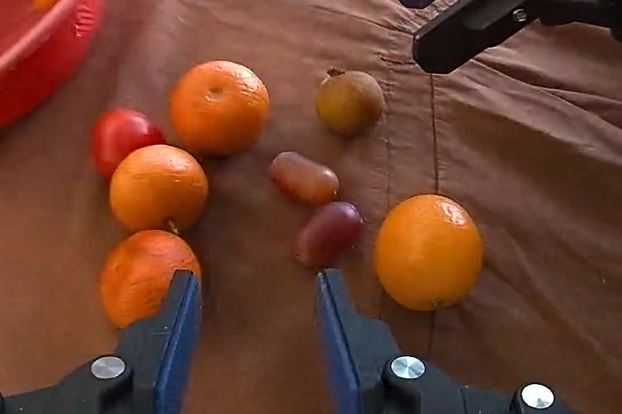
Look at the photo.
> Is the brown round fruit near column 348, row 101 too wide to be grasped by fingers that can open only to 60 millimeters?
Nope.
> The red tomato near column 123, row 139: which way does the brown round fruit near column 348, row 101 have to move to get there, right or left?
Left.
